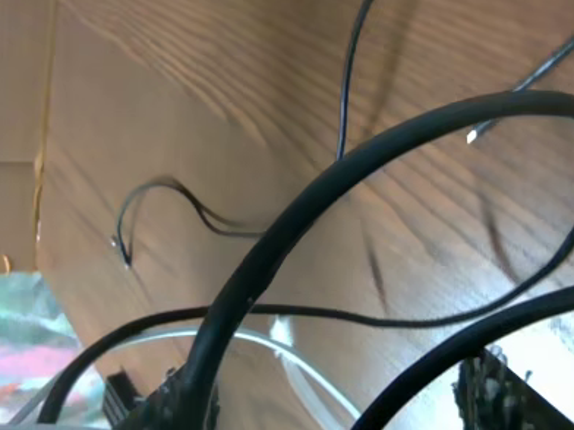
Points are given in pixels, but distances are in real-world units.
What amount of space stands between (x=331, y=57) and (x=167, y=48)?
229 mm

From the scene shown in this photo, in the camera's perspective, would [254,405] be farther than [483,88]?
Yes

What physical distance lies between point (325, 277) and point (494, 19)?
0.20 meters

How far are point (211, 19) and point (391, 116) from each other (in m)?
0.22

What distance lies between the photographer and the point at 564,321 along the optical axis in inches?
8.81

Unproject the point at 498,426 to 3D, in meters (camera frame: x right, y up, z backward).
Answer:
(0.036, -0.036, -0.076)

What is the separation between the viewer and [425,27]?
27.2cm

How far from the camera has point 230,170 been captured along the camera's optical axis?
1.399 feet

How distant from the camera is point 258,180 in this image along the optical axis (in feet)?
1.31

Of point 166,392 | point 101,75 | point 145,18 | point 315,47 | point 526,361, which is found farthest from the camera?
point 101,75

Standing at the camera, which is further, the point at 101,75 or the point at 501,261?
the point at 101,75

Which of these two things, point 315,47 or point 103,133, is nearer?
point 315,47

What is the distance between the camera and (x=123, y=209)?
1.965ft

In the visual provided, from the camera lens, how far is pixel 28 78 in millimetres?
744

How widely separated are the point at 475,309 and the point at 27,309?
92.0 cm

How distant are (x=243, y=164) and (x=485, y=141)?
21.7cm

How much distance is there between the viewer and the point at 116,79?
583mm

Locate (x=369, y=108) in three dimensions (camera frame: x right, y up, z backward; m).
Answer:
(0.054, 0.069, -0.307)

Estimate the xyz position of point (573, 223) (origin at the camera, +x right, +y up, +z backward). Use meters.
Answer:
(0.140, -0.004, -0.219)

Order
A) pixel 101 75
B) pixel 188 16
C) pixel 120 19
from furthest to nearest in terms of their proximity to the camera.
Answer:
1. pixel 101 75
2. pixel 120 19
3. pixel 188 16

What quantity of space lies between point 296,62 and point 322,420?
0.27 metres

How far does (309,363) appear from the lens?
14.54 inches

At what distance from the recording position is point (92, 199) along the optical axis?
26.28 inches
